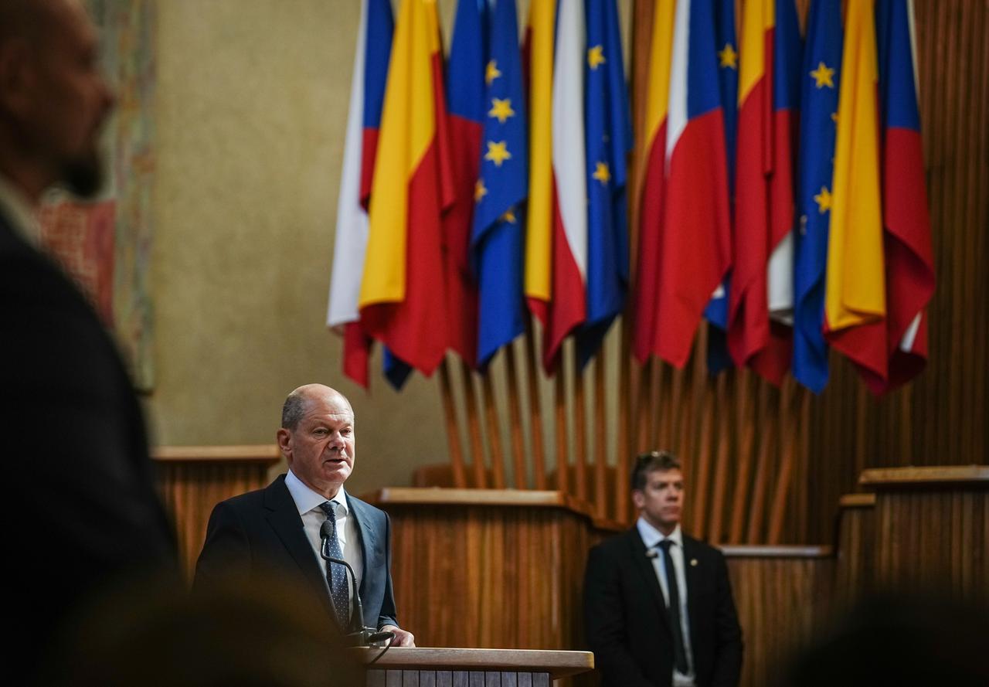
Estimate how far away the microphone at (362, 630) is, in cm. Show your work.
Opposite edges: (320, 529), (388, 650)
True size parallel to the image plane ≈ 33.7 cm
Size in pixels = √((388 − 320)² + (650 − 529)²) = 139 px
Focal length ≈ 2810 px
Distance from the camera = focal length × true size / size in pixels = 2810 × 33.7 / 139 = 681.3 cm
